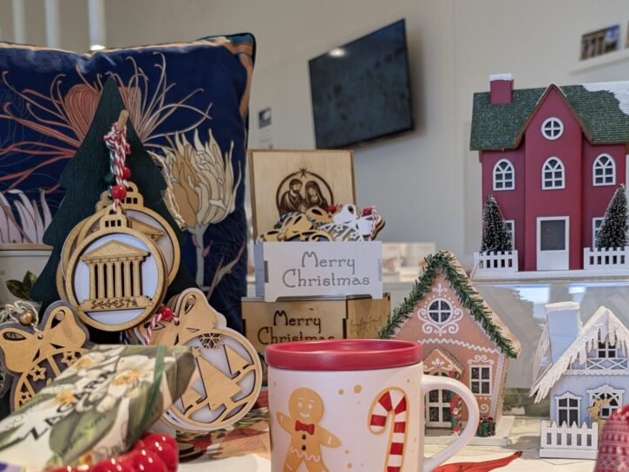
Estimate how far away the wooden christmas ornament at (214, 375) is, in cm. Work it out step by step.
Endpoints: (155, 314), (239, 420)
Physical span ≈ 10.6 cm
Apparent span = sqrt((239 - 155)^2 + (420 - 314)^2) = 135 px
Focal length ≈ 780 px
Depth = focal length * physical span / apparent span = 780 * 10.6 / 135 = 61.2 cm
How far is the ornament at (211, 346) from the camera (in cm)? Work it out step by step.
Endpoints: (156, 313), (240, 421)
Physical span ≈ 10.6 cm
Apparent span = sqrt((240 - 156)^2 + (421 - 313)^2) = 137 px
Depth = focal length * physical span / apparent span = 780 * 10.6 / 137 = 60.4 cm
